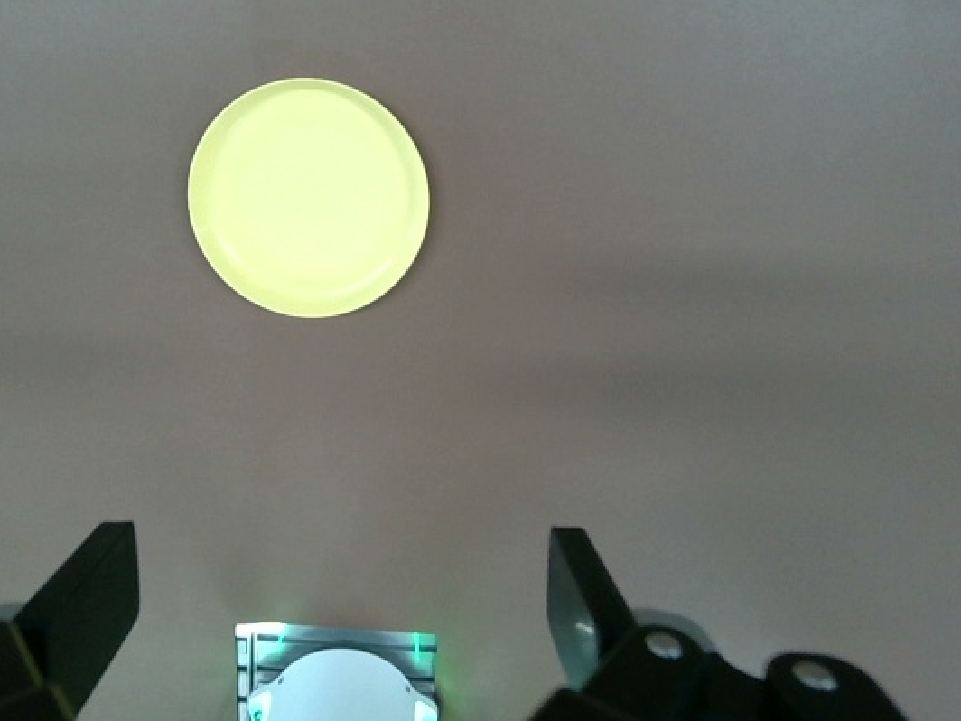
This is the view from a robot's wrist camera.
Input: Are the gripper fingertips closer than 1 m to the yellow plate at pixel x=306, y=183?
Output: Yes.
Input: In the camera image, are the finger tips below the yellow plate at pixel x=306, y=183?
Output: Yes.
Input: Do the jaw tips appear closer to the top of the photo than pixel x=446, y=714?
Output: Yes.
